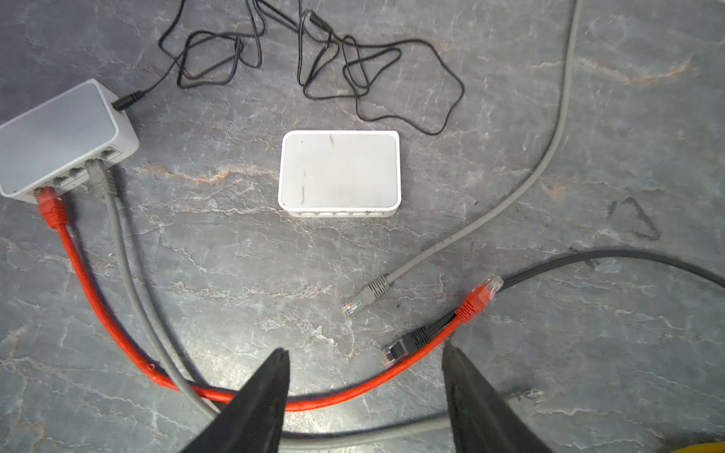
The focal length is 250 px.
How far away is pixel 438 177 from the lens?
0.796 feet

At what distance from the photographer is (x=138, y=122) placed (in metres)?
0.25

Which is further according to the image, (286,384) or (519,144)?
(519,144)

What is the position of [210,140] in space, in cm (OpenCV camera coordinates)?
(-15.3, -7.1, 24.9)

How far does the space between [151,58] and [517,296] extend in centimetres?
42.7

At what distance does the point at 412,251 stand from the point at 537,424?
0.513ft

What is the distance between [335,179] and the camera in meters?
0.22

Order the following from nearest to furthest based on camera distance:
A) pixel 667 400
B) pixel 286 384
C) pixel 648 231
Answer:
1. pixel 286 384
2. pixel 667 400
3. pixel 648 231

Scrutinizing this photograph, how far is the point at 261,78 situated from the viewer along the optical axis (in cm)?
26.6

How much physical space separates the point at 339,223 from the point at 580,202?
226 mm

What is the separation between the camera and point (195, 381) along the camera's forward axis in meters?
0.20

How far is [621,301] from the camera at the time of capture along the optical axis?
0.720ft

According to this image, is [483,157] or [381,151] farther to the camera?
[483,157]

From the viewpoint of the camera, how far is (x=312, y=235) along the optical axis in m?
0.23

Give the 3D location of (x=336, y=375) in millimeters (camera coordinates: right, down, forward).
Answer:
(-24, 119, 204)

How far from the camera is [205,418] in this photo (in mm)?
197

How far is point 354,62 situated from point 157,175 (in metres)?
0.22

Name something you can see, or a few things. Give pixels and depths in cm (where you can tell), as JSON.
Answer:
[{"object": "red plug", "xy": [480, 295], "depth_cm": 20.7}, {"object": "red cable", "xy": [117, 333]}, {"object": "black plug", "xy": [400, 347], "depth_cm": 20.5}, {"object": "grey plug", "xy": [359, 302], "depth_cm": 20.8}, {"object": "black cords", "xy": [353, 59]}]
